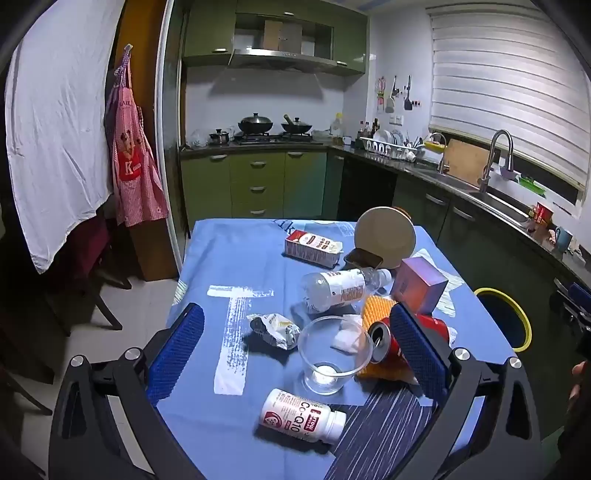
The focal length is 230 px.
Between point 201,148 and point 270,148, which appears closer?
point 201,148

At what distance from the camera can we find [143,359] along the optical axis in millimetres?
61

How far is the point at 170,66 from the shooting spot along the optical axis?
1.012m

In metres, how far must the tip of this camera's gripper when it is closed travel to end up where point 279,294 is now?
0.268

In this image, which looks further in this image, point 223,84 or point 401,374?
point 223,84

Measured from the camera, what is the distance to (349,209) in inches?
69.95

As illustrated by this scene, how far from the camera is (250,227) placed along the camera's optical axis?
0.572m

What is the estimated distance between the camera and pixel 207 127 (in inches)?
75.50

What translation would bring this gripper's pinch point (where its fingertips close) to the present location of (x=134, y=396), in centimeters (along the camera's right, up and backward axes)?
(-4.6, -1.0, 8.8)

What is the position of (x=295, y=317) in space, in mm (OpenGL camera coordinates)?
(4, -117, -348)

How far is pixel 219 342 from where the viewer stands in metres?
0.296

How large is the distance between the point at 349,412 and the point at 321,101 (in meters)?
2.664

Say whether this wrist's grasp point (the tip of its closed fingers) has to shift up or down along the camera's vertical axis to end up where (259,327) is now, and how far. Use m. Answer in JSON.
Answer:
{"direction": "down", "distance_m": 0.075}

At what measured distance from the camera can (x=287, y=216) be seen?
2.149 metres

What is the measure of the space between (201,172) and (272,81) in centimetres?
122.4

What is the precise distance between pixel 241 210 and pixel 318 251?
1.601 m

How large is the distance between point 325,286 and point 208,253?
294mm

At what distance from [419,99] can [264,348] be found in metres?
2.085

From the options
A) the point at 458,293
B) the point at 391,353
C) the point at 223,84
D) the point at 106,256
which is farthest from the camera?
the point at 223,84

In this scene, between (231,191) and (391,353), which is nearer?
(391,353)

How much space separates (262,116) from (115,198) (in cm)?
164.5

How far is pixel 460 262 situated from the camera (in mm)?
888

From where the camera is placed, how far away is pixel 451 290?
40.1cm

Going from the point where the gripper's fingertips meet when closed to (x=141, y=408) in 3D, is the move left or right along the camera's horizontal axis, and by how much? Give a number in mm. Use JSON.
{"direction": "left", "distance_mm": 42}

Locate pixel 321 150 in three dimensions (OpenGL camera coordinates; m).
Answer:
(0.253, 0.833, -1.899)

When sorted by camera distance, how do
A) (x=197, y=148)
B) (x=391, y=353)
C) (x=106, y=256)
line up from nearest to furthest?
(x=391, y=353) < (x=106, y=256) < (x=197, y=148)

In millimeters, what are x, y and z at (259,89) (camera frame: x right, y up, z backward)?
(-343, 1549, -1895)
